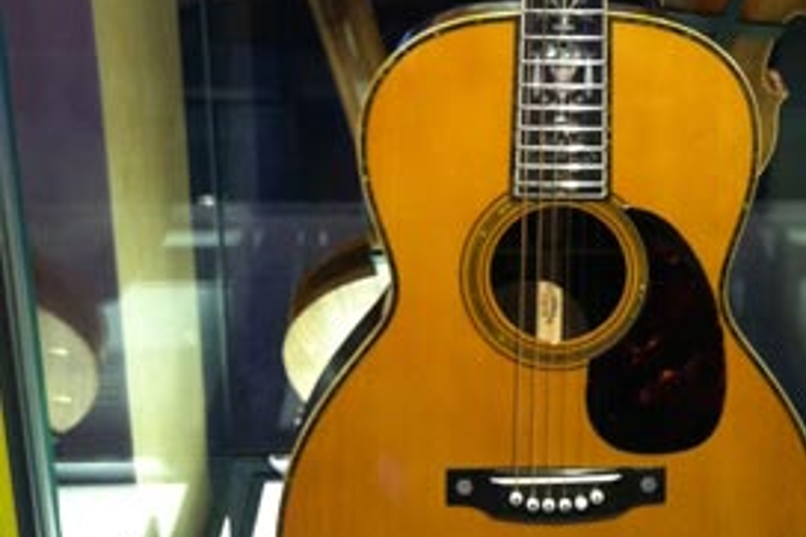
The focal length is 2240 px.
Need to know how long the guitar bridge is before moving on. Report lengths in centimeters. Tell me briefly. I'd put the guitar bridge at 15 centimetres.
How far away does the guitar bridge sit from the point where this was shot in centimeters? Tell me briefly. Maybe 158 centimetres.
